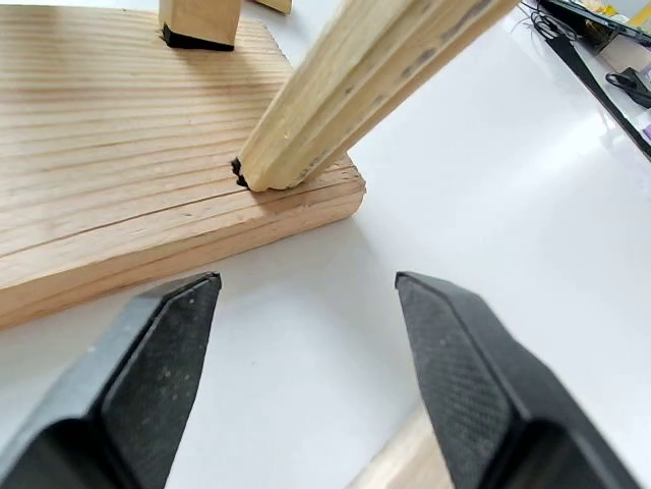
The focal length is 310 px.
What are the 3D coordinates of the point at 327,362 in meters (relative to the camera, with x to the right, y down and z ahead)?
(0.003, 0.046, 0.142)

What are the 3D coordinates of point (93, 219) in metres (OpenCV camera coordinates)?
(-0.077, -0.015, 0.105)

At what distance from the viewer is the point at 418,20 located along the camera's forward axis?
7.3 centimetres

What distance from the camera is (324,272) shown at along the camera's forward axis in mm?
162

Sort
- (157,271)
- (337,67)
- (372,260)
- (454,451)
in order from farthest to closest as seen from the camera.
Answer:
(372,260), (157,271), (337,67), (454,451)

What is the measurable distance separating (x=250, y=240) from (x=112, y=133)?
0.220 feet

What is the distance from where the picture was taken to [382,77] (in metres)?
0.088

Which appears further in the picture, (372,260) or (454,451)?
(372,260)

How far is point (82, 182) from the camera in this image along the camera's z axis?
109 mm

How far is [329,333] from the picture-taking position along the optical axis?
148 millimetres

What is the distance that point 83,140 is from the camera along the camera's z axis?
0.116m

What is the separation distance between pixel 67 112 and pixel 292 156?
88mm

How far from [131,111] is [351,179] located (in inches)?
4.02

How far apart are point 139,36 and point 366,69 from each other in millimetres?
131

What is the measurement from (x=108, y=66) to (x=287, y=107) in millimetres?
92

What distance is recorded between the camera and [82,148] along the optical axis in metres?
0.114

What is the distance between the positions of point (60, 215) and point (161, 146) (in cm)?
4.5

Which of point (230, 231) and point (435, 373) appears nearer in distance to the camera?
point (435, 373)

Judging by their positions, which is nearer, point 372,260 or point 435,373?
point 435,373

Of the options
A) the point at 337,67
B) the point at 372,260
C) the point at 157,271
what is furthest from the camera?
the point at 372,260

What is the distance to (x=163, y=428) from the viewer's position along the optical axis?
66 mm

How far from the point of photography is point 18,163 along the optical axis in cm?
10.4

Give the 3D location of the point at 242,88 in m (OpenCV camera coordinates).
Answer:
(-0.040, -0.090, 0.160)
